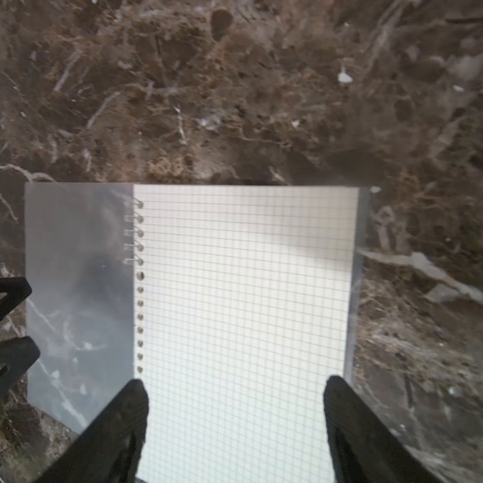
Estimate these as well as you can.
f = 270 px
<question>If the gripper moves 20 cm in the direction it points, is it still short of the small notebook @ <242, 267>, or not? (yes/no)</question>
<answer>No</answer>
